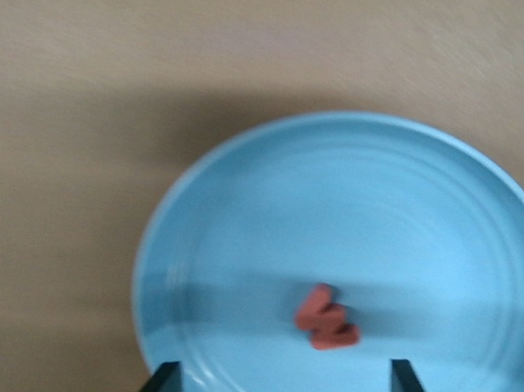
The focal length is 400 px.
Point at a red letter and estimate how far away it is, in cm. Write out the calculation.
Location: (327, 318)
Edges: (306, 297), (342, 348)
Apparent size = √((342 - 306)² + (348 - 297)²) = 62 px
Physical size ≈ 3.2 cm
Depth = focal length · physical size / apparent size = 400 · 3.2 / 62 = 20.6 cm
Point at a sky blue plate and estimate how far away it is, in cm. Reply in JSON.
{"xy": [239, 213], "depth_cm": 18.7}
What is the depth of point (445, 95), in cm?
16.9
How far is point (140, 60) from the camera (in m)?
0.175
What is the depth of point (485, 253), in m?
0.183
